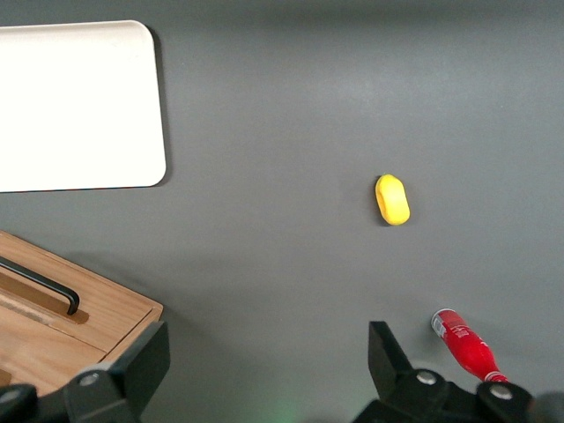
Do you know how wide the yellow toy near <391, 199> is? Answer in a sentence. The yellow toy near <391, 199> has a width of 0.041 m.
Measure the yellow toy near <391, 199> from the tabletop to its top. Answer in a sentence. The yellow toy near <391, 199> rises 0.066 m from the tabletop.
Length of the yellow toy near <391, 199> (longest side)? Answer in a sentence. Judging from the image, the yellow toy near <391, 199> is about 0.081 m long.
